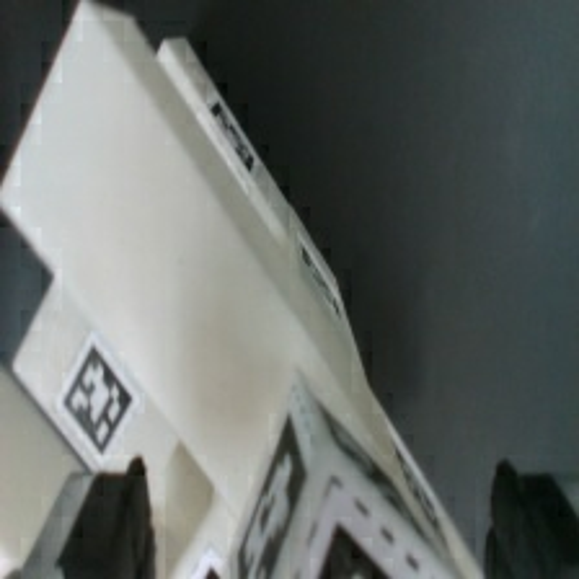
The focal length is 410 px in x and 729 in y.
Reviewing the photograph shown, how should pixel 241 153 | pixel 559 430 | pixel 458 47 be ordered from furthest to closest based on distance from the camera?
pixel 559 430 > pixel 458 47 > pixel 241 153

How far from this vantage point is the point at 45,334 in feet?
0.524

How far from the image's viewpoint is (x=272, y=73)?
0.589 ft

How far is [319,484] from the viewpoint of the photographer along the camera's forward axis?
0.192ft

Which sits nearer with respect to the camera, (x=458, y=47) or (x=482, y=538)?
(x=458, y=47)

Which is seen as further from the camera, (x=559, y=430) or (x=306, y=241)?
(x=559, y=430)

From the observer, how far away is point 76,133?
81 millimetres

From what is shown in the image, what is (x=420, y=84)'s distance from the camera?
0.184 meters

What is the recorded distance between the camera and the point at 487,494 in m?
0.218

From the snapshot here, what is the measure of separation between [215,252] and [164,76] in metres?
0.031

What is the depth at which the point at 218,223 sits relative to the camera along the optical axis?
8.6 cm

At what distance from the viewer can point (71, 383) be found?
0.536 ft

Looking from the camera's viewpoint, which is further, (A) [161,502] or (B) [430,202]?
(B) [430,202]

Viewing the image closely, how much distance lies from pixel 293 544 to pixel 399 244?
147 millimetres

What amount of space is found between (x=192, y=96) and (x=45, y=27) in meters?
0.075

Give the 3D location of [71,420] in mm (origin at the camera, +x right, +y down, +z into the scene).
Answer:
(-90, 31, 165)

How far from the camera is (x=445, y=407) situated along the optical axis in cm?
20.9

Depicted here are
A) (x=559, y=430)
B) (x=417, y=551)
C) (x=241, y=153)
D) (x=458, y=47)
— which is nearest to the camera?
(x=417, y=551)

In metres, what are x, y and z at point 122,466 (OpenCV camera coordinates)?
(-0.071, 0.042, 0.170)

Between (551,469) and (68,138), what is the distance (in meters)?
0.238

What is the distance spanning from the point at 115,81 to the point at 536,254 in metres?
0.194

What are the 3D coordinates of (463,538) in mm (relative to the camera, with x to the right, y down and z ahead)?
(92, 77, 221)

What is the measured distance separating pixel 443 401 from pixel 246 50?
13.6 cm
